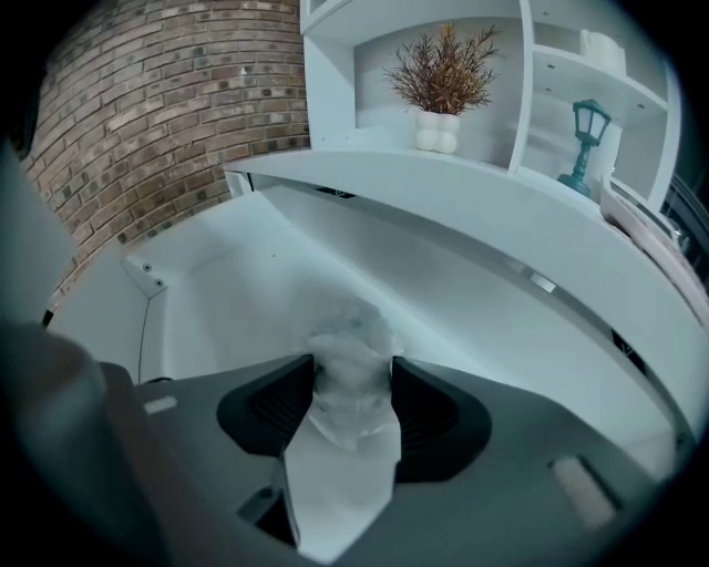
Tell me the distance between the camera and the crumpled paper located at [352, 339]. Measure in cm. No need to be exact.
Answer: 10 cm
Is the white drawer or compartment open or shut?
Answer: Open
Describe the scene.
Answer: A gripper with black fingertips reaches into an open white drawer or compartment, with a crumpled whitish item between its fingers. Above it are white shelves with a reddish-brown plant in a white vase and a teal lantern-shaped ornament. A brick-patterned wall is on the left.
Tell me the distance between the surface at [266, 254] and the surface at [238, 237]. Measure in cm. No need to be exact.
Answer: 7 cm
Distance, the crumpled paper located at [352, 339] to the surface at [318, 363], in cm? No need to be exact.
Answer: 3 cm
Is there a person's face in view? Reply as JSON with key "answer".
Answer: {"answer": "no"}
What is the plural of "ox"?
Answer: Oxen
